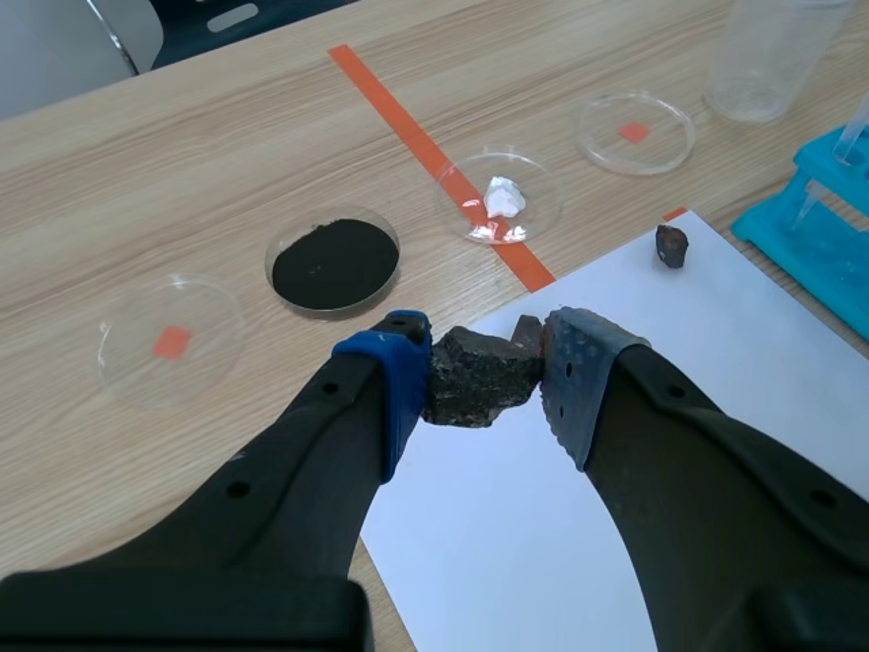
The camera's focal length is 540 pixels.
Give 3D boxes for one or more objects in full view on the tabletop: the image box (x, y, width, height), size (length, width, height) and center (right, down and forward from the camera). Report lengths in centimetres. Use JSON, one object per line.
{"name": "clear petri dish", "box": [434, 145, 128, 99], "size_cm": [8.8, 8.6, 1.5], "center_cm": [4.5, -9.9, 38.2]}

